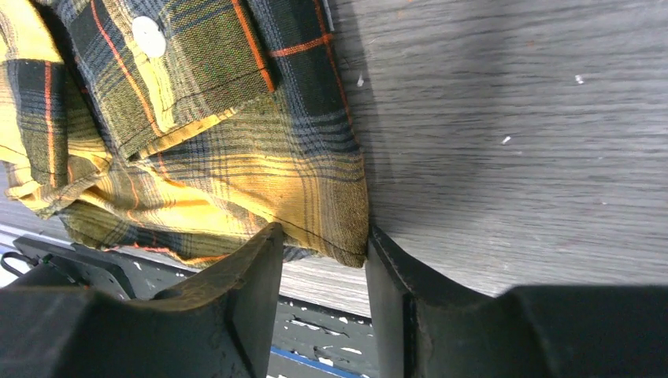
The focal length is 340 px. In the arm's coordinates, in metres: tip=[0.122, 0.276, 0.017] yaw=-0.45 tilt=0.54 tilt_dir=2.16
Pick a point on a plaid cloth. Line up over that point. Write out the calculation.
Plaid cloth: pixel (177, 149)
Going straight down, the gripper lands at: (323, 234)
Error right in the picture: about -0.067 m
Error up in the picture: about 0.030 m
Picture right, in the arm's axes = (cos(yaw), sin(yaw)) = (cos(-0.45), sin(-0.45)) = (0.900, -0.435)
Picture up, in the arm's axes = (-sin(yaw), cos(yaw)) = (0.435, 0.900)
Move = error right * picture right + error up * picture up = -0.067 * (0.900, -0.435) + 0.030 * (0.435, 0.900) = (-0.047, 0.056) m
Target = tip + move = (0.122, 0.276) + (-0.047, 0.056) = (0.075, 0.332) m
Distance to move = sqrt((-0.047)^2 + 0.056^2) = 0.073 m
Lined up already (within 0.02 m)? 0.073 >= 0.02, so no
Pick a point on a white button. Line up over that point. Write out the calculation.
White button: pixel (149, 38)
Going straight down, the gripper lands at: (323, 234)
Error right in the picture: about -0.052 m
Error up in the picture: about 0.078 m
Picture right, in the arm's axes = (cos(yaw), sin(yaw)) = (cos(-0.45), sin(-0.45)) = (0.900, -0.435)
Picture up, in the arm's axes = (-sin(yaw), cos(yaw)) = (0.435, 0.900)
Move = error right * picture right + error up * picture up = -0.052 * (0.900, -0.435) + 0.078 * (0.435, 0.900) = (-0.013, 0.093) m
Target = tip + move = (0.122, 0.276) + (-0.013, 0.093) = (0.109, 0.369) m
Distance to move = sqrt((-0.013)^2 + 0.093^2) = 0.094 m
Lined up already (within 0.02 m)? 0.094 >= 0.02, so no
